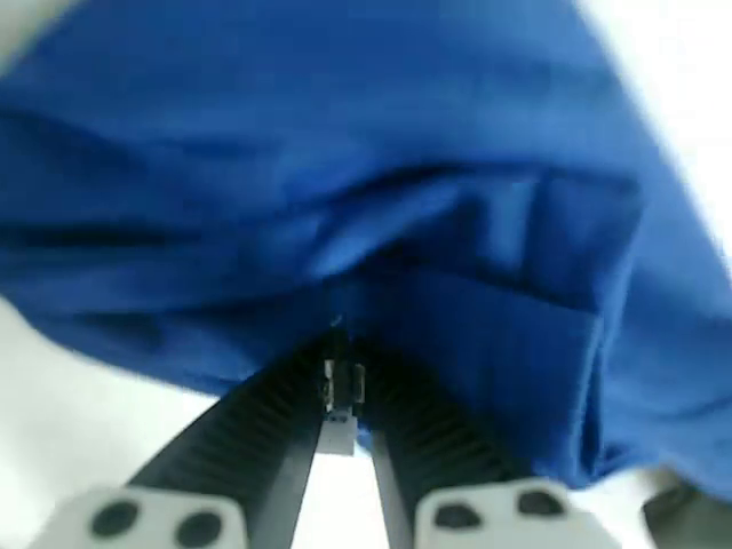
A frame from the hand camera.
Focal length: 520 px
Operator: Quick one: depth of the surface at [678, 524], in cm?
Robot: 16.0
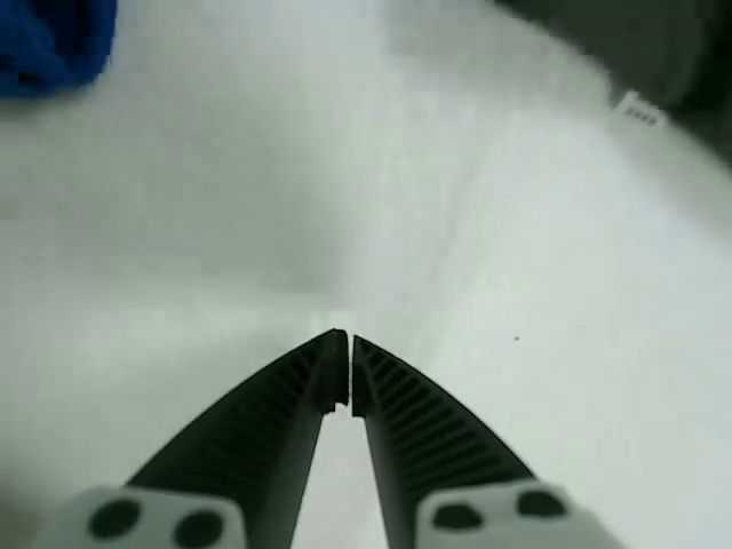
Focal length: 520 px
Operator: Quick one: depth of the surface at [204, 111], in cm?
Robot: 13.1
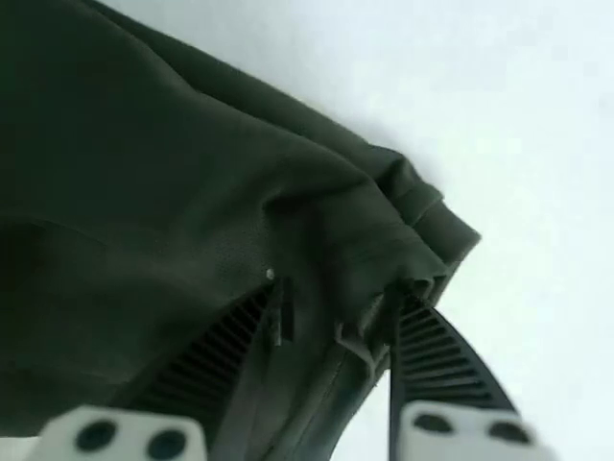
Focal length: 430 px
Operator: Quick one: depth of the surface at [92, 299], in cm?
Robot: 15.6
